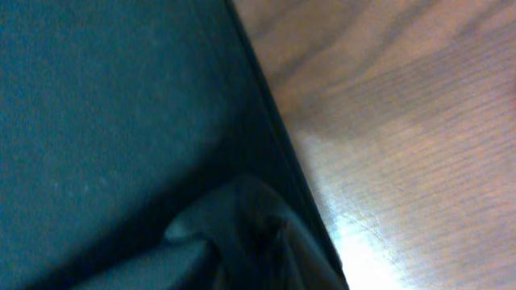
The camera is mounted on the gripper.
The straight-line distance between the gripper tips and the black fabric seen at x=137, y=123 is 9.8 centimeters.
